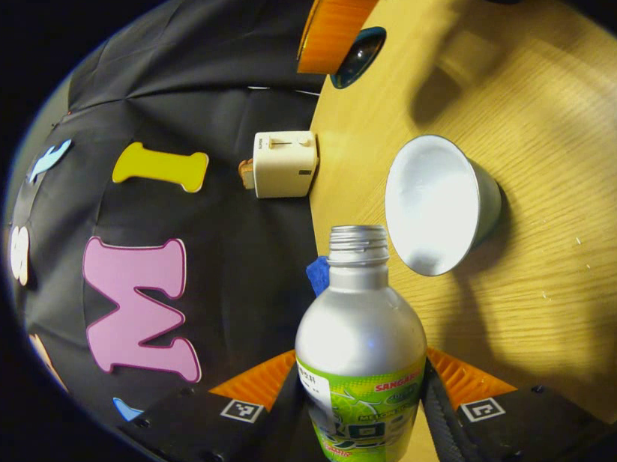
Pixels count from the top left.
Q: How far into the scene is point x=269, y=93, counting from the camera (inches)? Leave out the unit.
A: 21.9
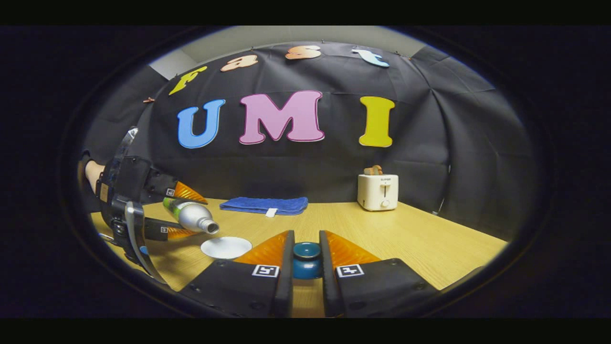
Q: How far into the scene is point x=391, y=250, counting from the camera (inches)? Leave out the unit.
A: 8.0
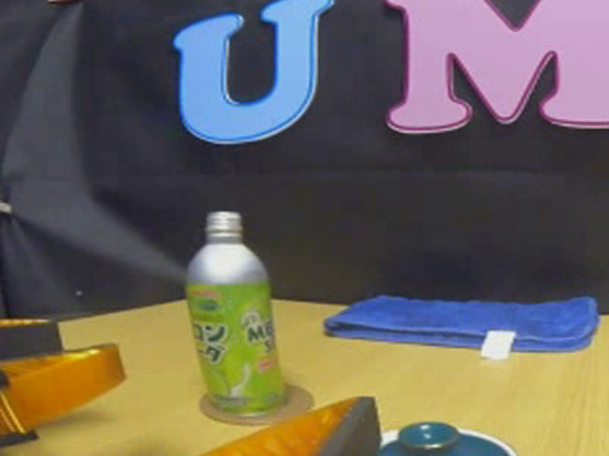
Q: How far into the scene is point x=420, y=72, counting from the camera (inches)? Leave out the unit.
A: 22.3
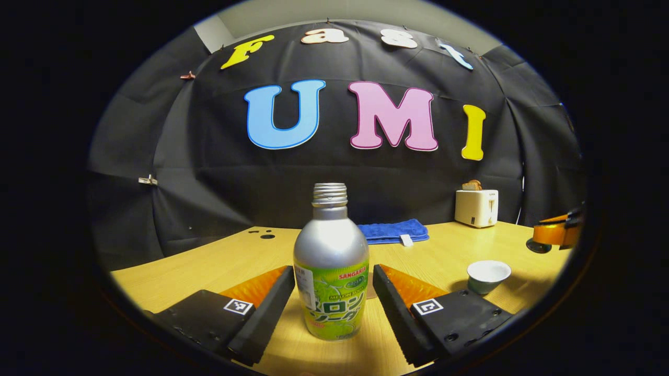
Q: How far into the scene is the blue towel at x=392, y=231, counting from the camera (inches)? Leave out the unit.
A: 20.1
